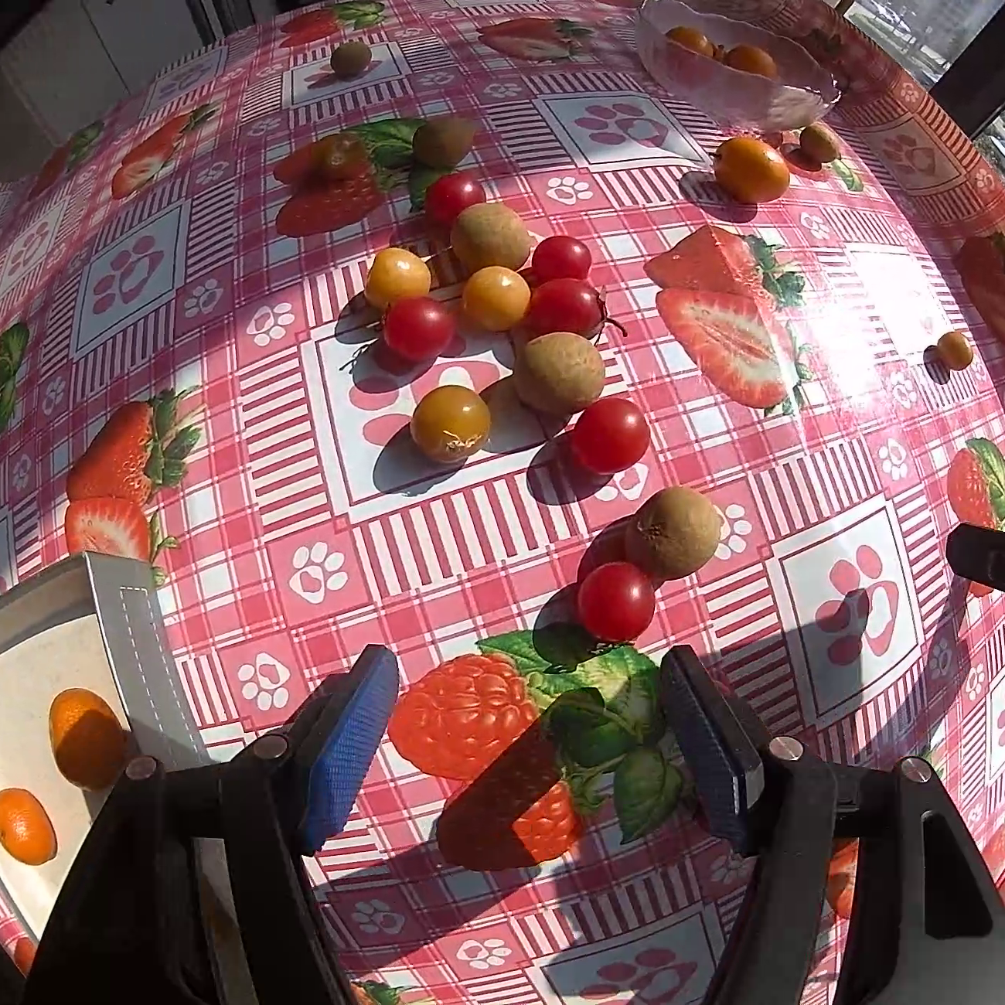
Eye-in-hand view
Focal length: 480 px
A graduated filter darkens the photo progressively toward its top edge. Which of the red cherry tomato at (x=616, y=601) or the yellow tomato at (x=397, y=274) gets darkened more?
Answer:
the yellow tomato
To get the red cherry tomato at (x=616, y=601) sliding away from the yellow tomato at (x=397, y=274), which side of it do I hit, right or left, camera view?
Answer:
left
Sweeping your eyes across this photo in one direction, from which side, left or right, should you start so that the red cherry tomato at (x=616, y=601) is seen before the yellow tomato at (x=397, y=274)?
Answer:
right
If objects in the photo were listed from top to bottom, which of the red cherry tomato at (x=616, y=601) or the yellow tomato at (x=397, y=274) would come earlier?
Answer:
the yellow tomato
